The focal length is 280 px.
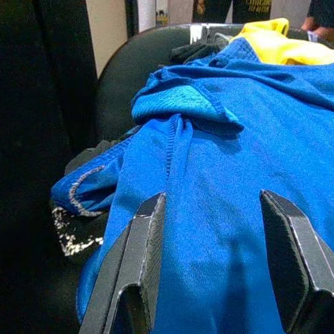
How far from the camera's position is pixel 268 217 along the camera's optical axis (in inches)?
3.93

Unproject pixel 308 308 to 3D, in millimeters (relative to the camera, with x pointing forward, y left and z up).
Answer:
(70, -35, -36)

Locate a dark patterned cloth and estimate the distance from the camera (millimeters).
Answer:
(78, 231), 179 millimeters

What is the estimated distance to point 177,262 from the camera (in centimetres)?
12.9

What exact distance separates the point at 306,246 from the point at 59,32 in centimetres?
37.5

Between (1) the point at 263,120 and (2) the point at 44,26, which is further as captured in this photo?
(2) the point at 44,26

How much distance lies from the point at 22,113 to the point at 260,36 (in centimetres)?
29.4

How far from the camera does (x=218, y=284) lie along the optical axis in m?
0.128

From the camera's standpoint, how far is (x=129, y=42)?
0.417m

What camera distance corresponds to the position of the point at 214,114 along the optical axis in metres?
0.173

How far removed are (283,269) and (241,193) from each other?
0.070 m

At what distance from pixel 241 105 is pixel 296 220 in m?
0.134

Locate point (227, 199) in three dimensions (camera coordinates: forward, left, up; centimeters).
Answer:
(14.9, -3.2, -1.7)

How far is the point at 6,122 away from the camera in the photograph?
0.306 meters

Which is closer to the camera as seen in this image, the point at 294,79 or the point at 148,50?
the point at 294,79

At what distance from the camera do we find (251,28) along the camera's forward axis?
0.361 m

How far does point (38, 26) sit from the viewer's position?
321mm

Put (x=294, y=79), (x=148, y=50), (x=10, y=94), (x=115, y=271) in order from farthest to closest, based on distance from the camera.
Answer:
(x=148, y=50) → (x=10, y=94) → (x=294, y=79) → (x=115, y=271)
